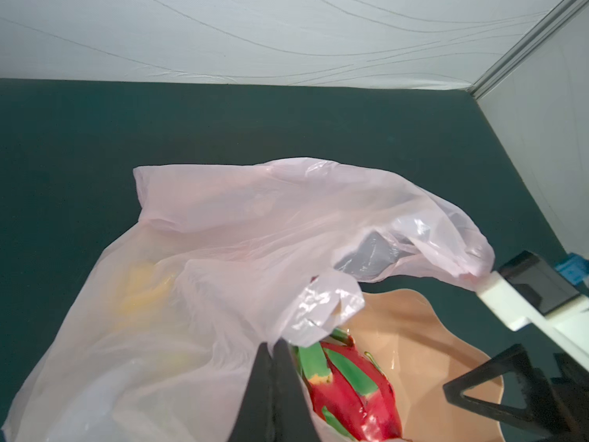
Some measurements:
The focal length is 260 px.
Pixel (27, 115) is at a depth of 36.4cm.
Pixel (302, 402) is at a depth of 7.0cm.
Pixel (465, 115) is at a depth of 66.3cm.
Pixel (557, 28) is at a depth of 58.7cm.
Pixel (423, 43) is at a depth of 53.5cm.
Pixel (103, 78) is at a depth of 41.7cm.
